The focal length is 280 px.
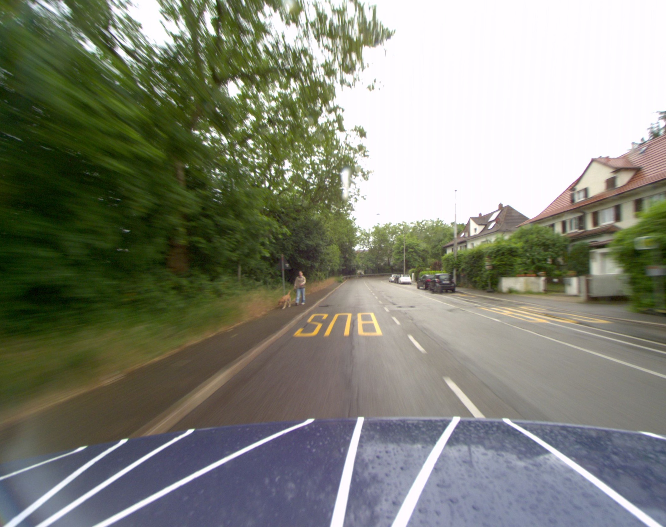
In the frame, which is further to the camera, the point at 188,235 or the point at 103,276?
the point at 188,235

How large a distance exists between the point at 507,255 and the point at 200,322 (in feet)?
63.0

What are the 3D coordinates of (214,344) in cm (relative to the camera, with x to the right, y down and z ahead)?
(-270, 189, 684)

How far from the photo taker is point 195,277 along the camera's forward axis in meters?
9.85

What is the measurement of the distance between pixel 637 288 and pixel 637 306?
610 millimetres

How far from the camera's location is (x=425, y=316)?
34.5 ft

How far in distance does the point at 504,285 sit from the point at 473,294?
2.17m

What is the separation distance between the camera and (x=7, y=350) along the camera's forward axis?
4.70m

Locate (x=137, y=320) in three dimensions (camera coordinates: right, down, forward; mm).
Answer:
(-4494, 1351, 7064)

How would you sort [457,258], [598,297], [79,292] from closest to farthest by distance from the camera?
1. [79,292]
2. [598,297]
3. [457,258]

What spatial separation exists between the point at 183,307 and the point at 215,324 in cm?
183

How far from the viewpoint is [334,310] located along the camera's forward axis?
1316 cm

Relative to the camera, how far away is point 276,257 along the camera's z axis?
19330 mm

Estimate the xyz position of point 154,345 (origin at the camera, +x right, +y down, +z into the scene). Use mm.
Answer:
(-3668, 1730, 6269)

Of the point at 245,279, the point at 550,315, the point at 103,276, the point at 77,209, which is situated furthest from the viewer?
the point at 245,279

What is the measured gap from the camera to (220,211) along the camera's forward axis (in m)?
11.0

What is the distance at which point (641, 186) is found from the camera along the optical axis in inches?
701

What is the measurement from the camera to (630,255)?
8.70m

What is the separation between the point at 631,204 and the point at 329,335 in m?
25.4

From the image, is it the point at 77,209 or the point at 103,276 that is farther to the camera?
the point at 103,276

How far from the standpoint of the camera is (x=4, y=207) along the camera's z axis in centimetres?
497

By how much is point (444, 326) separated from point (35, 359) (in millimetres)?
8788

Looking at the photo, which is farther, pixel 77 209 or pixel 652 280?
pixel 652 280
